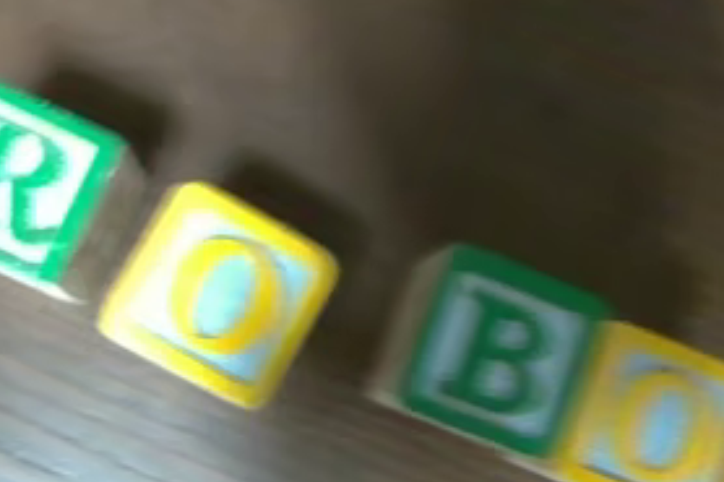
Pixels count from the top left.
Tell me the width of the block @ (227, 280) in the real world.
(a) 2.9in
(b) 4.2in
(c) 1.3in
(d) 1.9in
(c) 1.3in
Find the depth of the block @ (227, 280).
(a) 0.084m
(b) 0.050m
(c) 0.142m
(c) 0.142m
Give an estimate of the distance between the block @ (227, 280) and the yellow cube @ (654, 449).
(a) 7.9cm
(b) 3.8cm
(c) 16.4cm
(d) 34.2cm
(a) 7.9cm
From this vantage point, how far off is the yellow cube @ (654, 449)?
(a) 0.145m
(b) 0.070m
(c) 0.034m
(a) 0.145m
